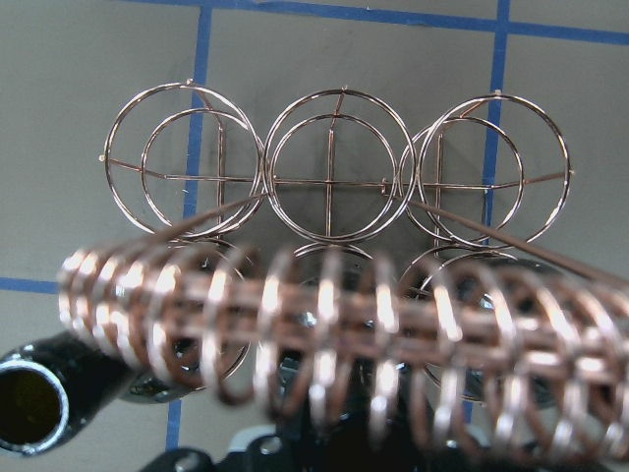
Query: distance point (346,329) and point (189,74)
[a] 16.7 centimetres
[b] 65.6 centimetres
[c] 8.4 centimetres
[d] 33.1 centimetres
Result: [d] 33.1 centimetres
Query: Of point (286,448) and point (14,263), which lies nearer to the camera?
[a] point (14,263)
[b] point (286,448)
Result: [b] point (286,448)
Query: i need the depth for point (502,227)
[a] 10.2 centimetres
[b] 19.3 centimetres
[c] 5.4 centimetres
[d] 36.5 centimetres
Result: [d] 36.5 centimetres
